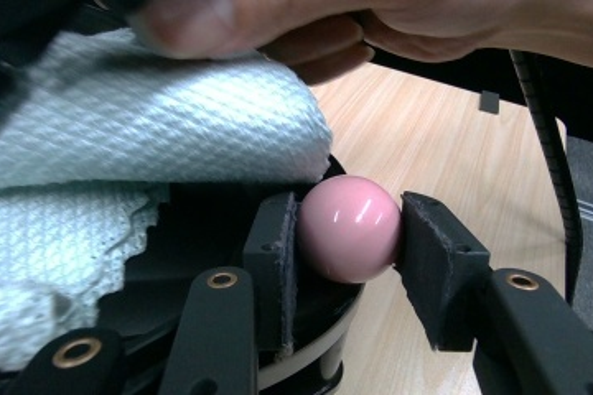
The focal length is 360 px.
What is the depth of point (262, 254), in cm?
8.3
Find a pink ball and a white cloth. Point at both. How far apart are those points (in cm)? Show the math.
Pink ball: pixel (350, 227), depth: about 10.4 cm
White cloth: pixel (134, 140), depth: about 6.1 cm
Difference in the image plane: about 4.5 cm
Depth difference = 10.4 - 6.1 = 4.3 cm
Distance = sqrt(difference in the image plane^2 + depth difference^2) = sqrt(4.5^2 + 4.3^2) = 6.2 cm
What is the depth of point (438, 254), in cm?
8.9
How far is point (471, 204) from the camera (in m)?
0.30
